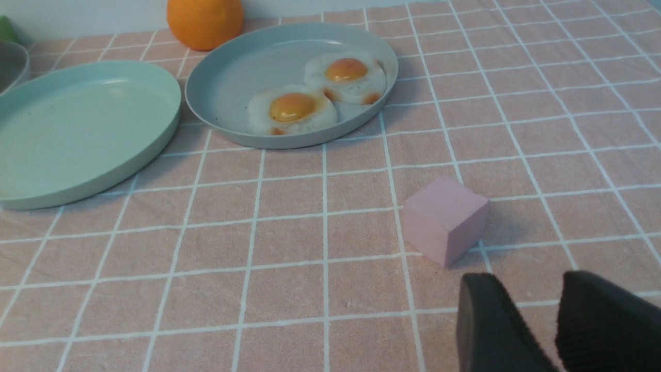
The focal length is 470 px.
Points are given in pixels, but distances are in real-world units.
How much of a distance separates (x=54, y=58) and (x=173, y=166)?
276 mm

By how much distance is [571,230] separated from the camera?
28.3cm

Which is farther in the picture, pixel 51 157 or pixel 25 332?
pixel 51 157

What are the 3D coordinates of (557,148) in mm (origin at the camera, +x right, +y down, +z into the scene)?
(156, -33, 337)

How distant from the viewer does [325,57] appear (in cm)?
45.0

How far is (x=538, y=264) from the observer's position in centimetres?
26.8

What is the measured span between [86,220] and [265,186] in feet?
0.41

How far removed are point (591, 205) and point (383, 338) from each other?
0.525ft

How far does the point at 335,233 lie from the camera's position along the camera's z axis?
0.30 m

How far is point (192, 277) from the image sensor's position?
0.934ft

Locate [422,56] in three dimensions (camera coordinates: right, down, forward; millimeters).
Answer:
(79, -133, 452)

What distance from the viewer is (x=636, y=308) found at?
0.297ft

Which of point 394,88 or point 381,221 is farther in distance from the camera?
point 394,88

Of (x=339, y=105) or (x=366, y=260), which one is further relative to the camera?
(x=339, y=105)

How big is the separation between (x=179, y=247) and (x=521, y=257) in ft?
0.69

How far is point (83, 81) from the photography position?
46.1 centimetres

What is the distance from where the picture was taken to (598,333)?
0.308ft

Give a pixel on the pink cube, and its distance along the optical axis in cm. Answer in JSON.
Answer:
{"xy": [444, 220], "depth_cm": 25.2}
